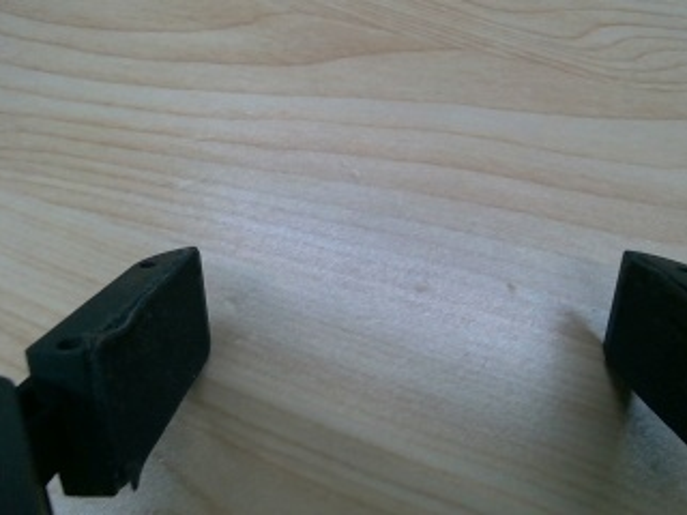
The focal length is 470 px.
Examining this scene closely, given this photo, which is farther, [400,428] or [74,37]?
[74,37]

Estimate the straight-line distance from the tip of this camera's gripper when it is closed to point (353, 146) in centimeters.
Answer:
3.9

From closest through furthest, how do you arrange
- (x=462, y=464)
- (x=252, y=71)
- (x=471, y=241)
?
1. (x=462, y=464)
2. (x=471, y=241)
3. (x=252, y=71)

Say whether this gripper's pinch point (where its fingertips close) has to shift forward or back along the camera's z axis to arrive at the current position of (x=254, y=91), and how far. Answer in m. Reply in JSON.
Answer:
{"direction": "forward", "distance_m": 0.022}

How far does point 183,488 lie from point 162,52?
120 mm

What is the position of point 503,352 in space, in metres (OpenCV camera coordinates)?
(0.034, 0.020, 0.098)

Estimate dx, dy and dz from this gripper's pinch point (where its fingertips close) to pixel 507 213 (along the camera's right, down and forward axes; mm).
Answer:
(26, -17, 1)

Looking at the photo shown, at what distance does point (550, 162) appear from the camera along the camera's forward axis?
119 mm

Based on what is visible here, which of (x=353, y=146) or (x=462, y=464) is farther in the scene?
(x=353, y=146)

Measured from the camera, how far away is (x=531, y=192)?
115 millimetres

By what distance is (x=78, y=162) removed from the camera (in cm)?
12.5

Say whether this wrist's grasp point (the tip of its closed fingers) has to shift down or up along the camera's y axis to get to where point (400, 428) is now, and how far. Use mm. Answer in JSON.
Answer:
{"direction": "down", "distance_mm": 28}

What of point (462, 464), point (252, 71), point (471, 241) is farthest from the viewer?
point (252, 71)

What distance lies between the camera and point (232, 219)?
11.5cm

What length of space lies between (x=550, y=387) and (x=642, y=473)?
0.073ft

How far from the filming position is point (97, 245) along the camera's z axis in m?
0.11

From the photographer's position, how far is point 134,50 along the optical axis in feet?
0.47

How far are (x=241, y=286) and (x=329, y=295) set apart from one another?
2.0 cm

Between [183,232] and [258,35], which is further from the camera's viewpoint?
[258,35]

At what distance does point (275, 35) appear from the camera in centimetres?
14.4

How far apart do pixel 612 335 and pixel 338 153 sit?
0.254ft

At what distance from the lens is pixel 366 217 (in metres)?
0.11

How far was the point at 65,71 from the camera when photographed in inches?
5.52

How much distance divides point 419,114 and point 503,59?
3.4cm

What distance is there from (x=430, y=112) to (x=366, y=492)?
9.6cm

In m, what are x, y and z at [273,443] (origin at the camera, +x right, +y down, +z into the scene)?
(-0.014, 0.037, 0.093)

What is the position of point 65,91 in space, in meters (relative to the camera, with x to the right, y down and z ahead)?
(-0.079, -0.048, 0.137)
